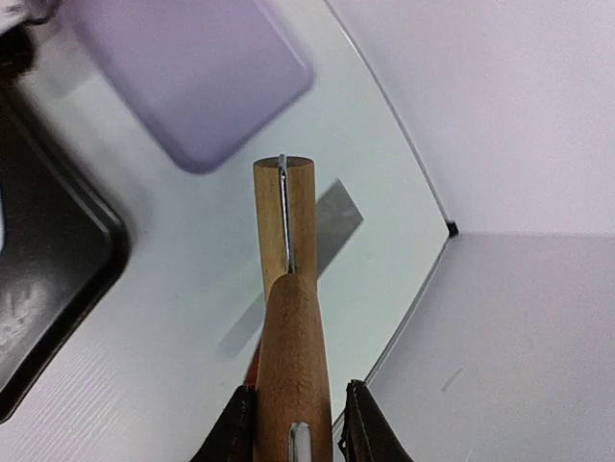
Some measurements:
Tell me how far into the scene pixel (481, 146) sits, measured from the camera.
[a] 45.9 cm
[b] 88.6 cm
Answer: [a]
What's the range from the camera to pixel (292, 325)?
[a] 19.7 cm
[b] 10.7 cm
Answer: [b]
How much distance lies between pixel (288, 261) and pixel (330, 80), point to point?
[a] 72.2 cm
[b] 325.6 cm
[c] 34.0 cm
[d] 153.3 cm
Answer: [c]
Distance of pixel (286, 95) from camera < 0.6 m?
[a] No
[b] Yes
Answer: [b]
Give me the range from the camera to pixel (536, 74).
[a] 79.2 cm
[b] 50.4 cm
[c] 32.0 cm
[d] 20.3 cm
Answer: [c]
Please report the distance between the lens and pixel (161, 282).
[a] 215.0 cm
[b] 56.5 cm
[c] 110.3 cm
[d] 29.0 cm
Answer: [d]
